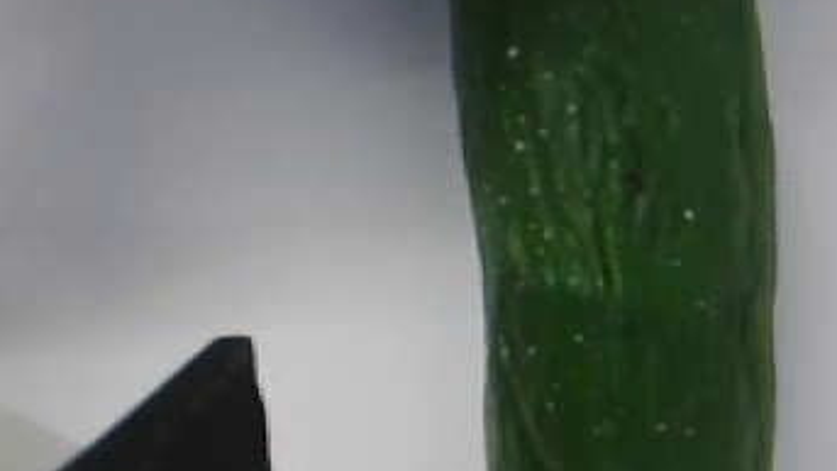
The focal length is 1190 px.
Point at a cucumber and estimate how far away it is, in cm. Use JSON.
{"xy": [611, 184], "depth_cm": 15.4}
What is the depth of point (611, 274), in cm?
15.4
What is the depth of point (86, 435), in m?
0.190
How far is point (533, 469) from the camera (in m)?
0.160
